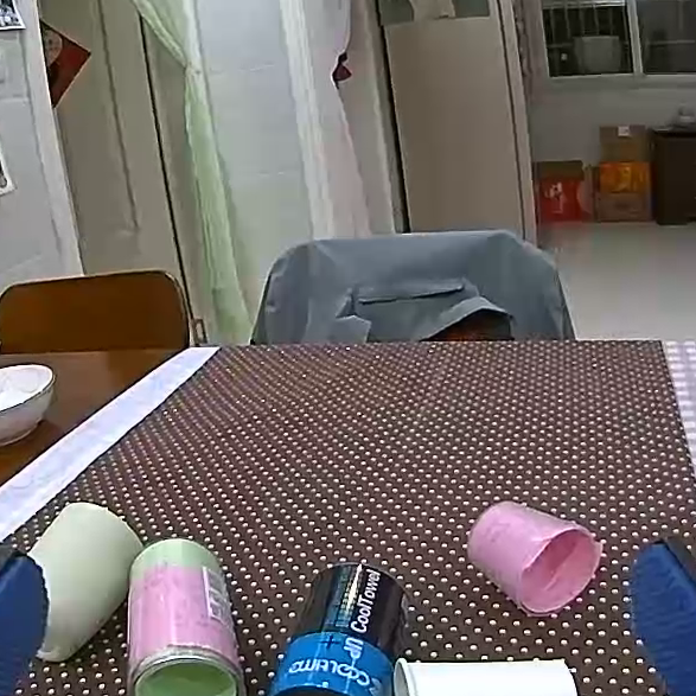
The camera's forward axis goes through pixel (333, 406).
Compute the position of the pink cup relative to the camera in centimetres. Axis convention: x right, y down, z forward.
(13.3, 14.2, 44.5)
